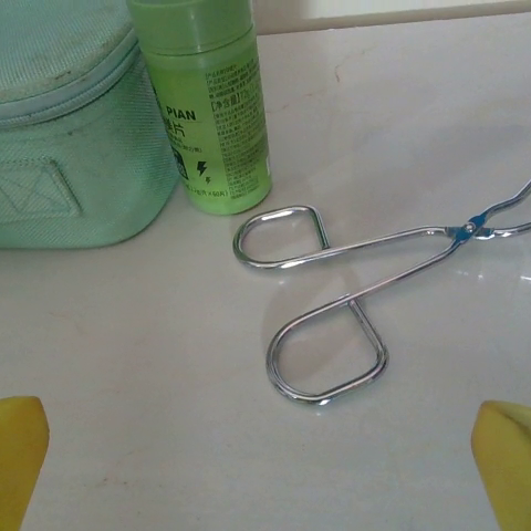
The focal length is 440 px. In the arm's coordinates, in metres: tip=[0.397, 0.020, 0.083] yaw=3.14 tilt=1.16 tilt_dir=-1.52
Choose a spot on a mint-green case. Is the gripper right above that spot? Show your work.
Mint-green case: at (29, 102)
Where the gripper would land: (282, 494)
Error right in the picture ~ -0.086 m
Error up in the picture ~ 0.116 m
Picture right, in the arm's axes = (cos(yaw), sin(yaw)) = (cos(3.14), sin(3.14)) = (-1.000, 0.002)
Picture up, in the arm's axes = (-sin(yaw), cos(yaw)) = (-0.002, -1.000)
Move = error right * picture right + error up * picture up = -0.086 * (-1.000, 0.002) + 0.116 * (-0.002, -1.000) = (0.086, -0.116) m
New position = tip + move = (0.397, 0.020) + (0.086, -0.116) = (0.483, -0.096) m
Distance to move = sqrt(0.086**2 + (-0.116)**2) = 0.144 m
Lined up (within 0.02 m)? 0.144 >= 0.02, so no
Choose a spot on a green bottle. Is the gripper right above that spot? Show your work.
Green bottle: at (198, 43)
Where the gripper would land: (282, 494)
Error right in the picture ~ -0.021 m
Error up in the picture ~ 0.135 m
Picture right, in the arm's axes = (cos(yaw), sin(yaw)) = (cos(3.14), sin(3.14)) = (-1.000, 0.002)
Picture up, in the arm's axes = (-sin(yaw), cos(yaw)) = (-0.002, -1.000)
Move = error right * picture right + error up * picture up = -0.021 * (-1.000, 0.002) + 0.135 * (-0.002, -1.000) = (0.021, -0.135) m
New position = tip + move = (0.397, 0.020) + (0.021, -0.135) = (0.418, -0.115) m
Distance to move = sqrt(0.021**2 + (-0.135)**2) = 0.137 m
Lined up (within 0.02 m)? 0.137 >= 0.02, so no
